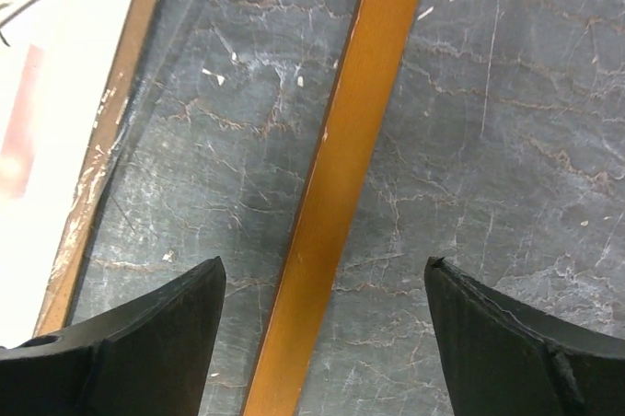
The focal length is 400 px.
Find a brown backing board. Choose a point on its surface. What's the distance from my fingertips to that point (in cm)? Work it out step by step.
Where the fingertips would meet: at (324, 267), depth ≈ 15.0 cm
Brown backing board: at (296, 312), depth ≈ 17.5 cm
Ahead = object depth − fingertip depth = 17.5 − 15.0 = 2.5 cm
Right of the fingertips ≈ -1.2 cm
Down from the fingertips ≈ 2.3 cm
Distance = √(ahead² + right² + down²) = √(2.5² + (-1.2)² + 2.3²) = 3.6 cm
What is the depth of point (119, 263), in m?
0.161
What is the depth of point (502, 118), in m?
0.174
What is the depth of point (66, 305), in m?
0.160
